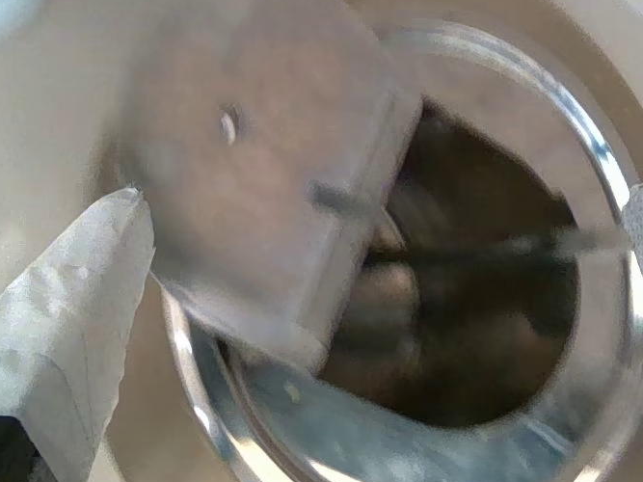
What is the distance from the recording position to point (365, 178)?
0.882 feet

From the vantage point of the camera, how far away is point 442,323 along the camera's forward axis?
282 millimetres

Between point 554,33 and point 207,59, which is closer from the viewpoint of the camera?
point 207,59

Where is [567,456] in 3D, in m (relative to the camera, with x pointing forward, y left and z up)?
(0.289, -0.115, -0.101)

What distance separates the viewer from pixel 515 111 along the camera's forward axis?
31.3cm

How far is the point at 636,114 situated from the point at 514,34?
0.09 m

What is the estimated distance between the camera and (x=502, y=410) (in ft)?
0.93

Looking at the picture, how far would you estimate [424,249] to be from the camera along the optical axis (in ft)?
0.93

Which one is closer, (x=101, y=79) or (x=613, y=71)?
(x=101, y=79)

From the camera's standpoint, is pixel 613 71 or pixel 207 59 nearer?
pixel 207 59

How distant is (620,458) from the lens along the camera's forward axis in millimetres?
298

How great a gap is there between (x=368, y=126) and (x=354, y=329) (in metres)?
0.09

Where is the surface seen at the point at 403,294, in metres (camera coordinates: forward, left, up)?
(0.278, -0.037, -0.024)

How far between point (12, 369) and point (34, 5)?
0.20m

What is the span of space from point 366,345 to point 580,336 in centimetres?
11.4

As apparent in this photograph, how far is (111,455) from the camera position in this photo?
0.23 metres

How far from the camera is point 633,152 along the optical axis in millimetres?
334

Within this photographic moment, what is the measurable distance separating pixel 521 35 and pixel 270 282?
190mm

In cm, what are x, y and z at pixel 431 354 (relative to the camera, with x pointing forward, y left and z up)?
(27.8, -4.9, -5.0)

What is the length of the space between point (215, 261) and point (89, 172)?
58 mm

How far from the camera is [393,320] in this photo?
10.82 inches
